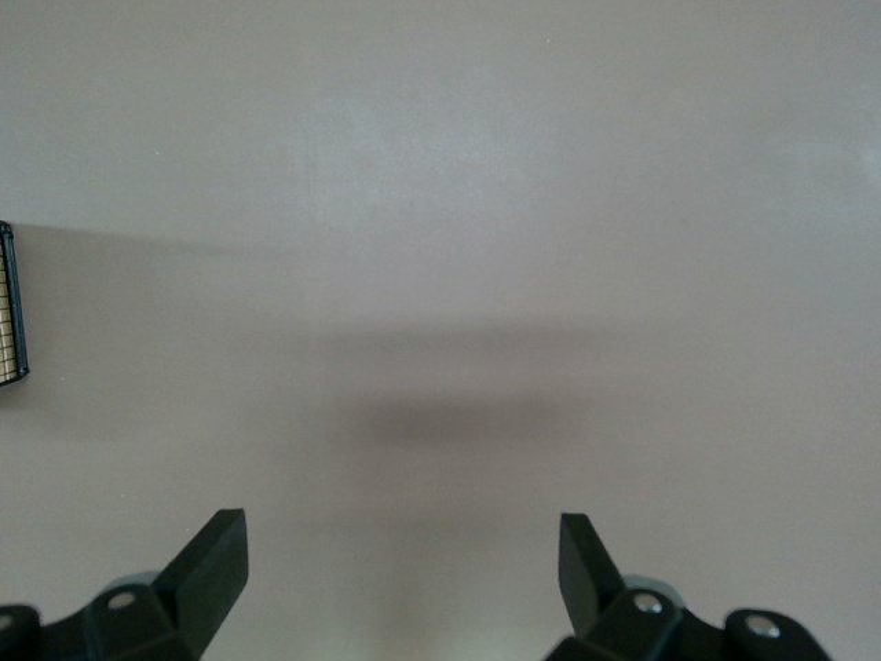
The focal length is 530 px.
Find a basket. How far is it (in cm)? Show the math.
Location: (11, 310)
Edges: (14, 245), (14, 382)
Size in the image = 382 - 245 = 137 px
Real size ≈ 13.7 cm
Depth = focal length × real size / size in the image = 530 × 13.7 / 137 = 53.0 cm
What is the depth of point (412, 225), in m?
0.53
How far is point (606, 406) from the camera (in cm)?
57.1
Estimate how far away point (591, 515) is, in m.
0.59
